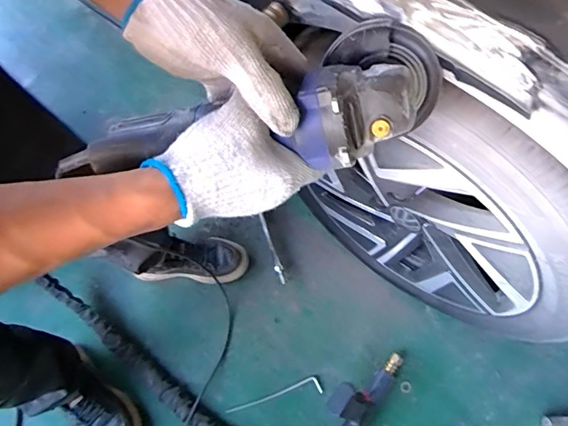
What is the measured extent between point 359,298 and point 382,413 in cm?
24.6

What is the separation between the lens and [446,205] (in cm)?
61.7

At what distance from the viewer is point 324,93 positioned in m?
0.319

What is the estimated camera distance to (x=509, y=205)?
18.95 inches

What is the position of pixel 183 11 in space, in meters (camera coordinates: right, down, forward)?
(-0.063, -0.128, 0.297)

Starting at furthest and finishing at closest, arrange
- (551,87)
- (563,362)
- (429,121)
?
1. (563,362)
2. (429,121)
3. (551,87)

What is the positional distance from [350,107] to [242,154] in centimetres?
8.5

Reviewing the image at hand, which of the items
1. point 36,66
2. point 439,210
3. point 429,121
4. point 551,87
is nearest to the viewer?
point 551,87

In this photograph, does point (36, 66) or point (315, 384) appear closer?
point (315, 384)

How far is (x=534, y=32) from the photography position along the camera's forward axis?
29.5cm

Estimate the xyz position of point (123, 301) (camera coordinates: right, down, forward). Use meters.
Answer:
(-0.360, 0.202, 1.050)

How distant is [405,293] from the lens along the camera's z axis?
973mm

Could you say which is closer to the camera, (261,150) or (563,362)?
(261,150)

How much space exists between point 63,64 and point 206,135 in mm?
1241

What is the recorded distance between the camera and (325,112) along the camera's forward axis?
324mm

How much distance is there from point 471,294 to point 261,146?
0.573 metres

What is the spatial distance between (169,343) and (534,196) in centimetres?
81.5

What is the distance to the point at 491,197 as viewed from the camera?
1.643 feet

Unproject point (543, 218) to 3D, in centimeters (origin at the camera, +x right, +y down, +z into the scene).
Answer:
(27.9, 0.6, 45.9)

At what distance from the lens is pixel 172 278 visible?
1068 mm

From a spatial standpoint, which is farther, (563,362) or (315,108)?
(563,362)

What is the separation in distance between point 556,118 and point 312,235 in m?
0.773

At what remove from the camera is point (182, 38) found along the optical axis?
302 mm
